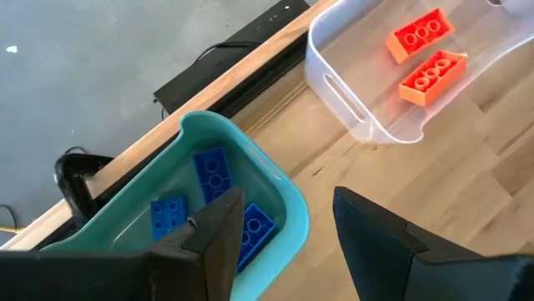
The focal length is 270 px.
teleop check: sideways distance from claw to the orange block at 440,71?
A. right 174 millimetres B. left 174 millimetres
A.
What two moves in the plane normal to the approach direction would put the TCP in line with the blue brick at 168,208?
A. right 111 millimetres / down 88 millimetres B. right 111 millimetres / up 88 millimetres C. left 111 millimetres / down 88 millimetres D. left 111 millimetres / up 88 millimetres
C.
Can you confirm the blue block at 210,160 lies to the right of the end effector?
A. No B. Yes
A.
How far ahead, along the approach direction, is the blue brick at 168,208 from the gripper fingers?
A. 137 millimetres B. 272 millimetres C. 540 millimetres D. 69 millimetres
A.
